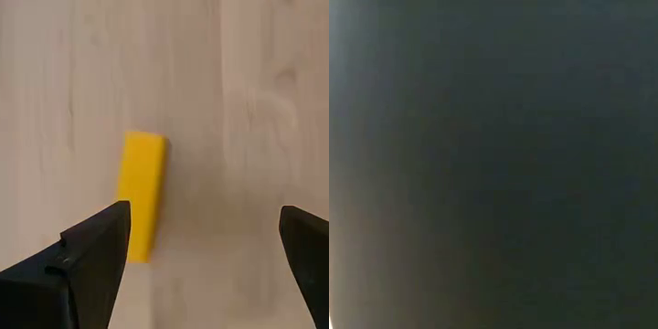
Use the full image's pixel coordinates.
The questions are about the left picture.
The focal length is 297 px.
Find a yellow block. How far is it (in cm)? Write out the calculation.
Position in the image: (142, 194)
Edge pixels: (128, 261), (147, 133)
Apparent size = sqrt((147 - 128)^2 + (261 - 133)^2) = 129 px
Real size ≈ 7.7 cm
Depth = focal length * real size / apparent size = 297 * 7.7 / 129 = 17.7 cm
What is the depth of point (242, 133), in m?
0.189
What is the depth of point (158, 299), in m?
0.187
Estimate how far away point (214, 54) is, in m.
0.191
